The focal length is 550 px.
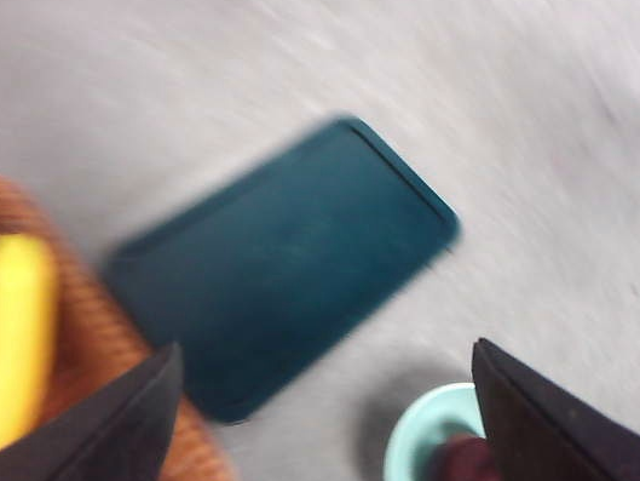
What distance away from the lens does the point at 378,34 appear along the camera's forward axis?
0.570 m

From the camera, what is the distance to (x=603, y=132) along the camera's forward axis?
1.821 feet

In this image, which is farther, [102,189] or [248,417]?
[102,189]

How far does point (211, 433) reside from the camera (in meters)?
0.383

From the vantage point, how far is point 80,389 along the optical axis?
0.377 m

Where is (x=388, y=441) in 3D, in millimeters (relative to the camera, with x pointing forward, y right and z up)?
(398, 49, -144)

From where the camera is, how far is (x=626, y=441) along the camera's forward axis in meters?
0.080

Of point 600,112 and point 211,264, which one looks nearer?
point 211,264

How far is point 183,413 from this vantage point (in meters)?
0.330

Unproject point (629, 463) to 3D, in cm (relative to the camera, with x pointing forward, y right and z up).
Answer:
(7.5, 4.2, -3.0)

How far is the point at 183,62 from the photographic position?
0.520 m

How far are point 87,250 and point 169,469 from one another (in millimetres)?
180

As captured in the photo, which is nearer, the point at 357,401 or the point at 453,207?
the point at 357,401

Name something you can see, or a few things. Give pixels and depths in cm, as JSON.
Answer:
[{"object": "bowl", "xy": [417, 442], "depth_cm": 39.8}]

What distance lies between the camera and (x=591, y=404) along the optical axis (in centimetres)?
43.1

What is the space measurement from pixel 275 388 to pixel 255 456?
0.150ft

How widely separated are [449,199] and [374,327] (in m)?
0.144

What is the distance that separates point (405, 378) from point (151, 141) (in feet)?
0.952
